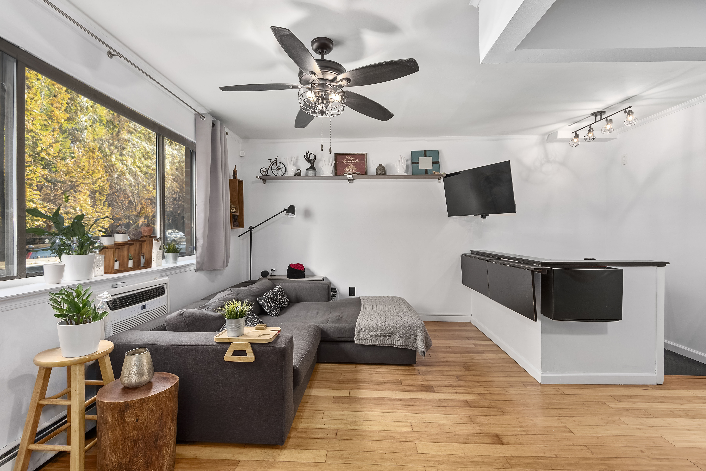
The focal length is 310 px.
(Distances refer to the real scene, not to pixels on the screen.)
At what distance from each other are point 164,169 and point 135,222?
64cm

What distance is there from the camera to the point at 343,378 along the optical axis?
2.60 meters

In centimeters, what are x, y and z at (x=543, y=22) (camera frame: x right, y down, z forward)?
(111, -124, 181)

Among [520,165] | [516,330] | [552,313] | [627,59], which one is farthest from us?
[520,165]

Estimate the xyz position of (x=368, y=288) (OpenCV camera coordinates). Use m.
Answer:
(0.22, 0.74, 4.32)

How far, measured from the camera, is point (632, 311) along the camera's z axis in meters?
2.50

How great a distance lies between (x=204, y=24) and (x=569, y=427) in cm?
340

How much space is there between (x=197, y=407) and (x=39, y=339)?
875 mm

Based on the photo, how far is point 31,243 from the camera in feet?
5.74

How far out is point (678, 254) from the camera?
322 centimetres

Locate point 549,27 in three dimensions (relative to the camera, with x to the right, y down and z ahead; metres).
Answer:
(1.13, -1.21, 1.80)

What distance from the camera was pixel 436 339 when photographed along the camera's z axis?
3.55 m

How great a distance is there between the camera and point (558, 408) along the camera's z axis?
7.07ft

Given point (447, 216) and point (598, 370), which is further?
point (447, 216)

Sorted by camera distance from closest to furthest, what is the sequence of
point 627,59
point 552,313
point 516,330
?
point 627,59 → point 552,313 → point 516,330

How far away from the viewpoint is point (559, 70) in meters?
2.52

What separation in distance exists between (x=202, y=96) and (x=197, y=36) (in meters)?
1.02

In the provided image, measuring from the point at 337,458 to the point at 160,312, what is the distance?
5.57 feet

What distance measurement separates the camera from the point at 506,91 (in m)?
2.88

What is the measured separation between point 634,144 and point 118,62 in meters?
5.31

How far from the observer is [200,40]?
2107 mm

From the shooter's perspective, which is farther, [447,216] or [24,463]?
[447,216]

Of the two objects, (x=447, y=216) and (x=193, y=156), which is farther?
(x=447, y=216)
